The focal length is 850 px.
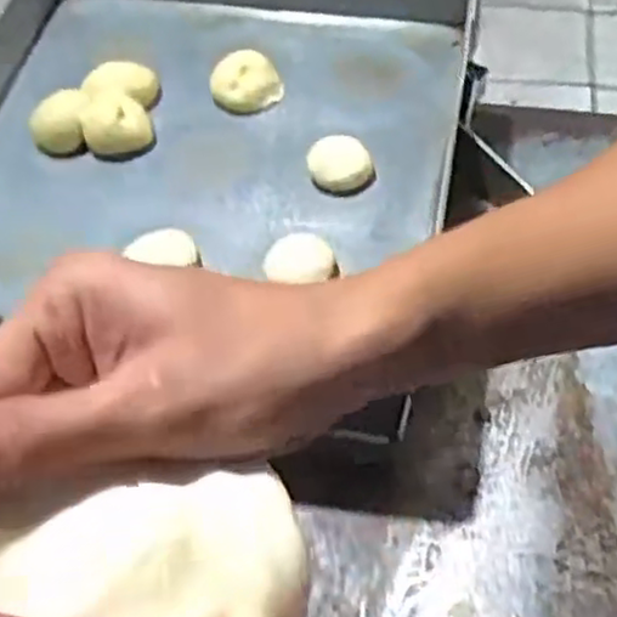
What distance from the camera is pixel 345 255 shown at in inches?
28.80

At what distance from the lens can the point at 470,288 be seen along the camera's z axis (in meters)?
0.30

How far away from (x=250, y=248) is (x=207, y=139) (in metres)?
0.14

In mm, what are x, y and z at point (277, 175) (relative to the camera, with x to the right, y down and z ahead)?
(-28, -121, 771)

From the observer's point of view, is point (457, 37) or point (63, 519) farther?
point (457, 37)

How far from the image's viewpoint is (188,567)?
24.7 centimetres

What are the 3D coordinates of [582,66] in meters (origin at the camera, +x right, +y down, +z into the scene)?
(0.744, -0.660, 2.226)

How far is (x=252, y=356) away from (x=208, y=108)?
620 mm

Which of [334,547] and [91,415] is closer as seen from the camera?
[91,415]

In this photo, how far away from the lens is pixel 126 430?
0.24m

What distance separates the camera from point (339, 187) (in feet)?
2.48

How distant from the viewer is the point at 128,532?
24.5 centimetres

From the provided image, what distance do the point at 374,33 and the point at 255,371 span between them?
2.299ft

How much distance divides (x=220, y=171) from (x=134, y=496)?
0.57 meters

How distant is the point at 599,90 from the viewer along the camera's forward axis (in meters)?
2.19

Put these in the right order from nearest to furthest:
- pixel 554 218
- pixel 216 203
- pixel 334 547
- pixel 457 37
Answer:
pixel 554 218 → pixel 334 547 → pixel 216 203 → pixel 457 37

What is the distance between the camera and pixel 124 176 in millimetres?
808

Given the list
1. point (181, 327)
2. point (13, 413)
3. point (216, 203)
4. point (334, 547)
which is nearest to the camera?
point (13, 413)

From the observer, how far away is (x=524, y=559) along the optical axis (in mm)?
683

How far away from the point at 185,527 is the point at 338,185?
21.07 inches

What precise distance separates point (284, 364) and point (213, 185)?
1.791 ft

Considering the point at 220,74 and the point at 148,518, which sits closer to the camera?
the point at 148,518

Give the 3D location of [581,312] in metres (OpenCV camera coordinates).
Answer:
(0.110, 0.002, 0.334)
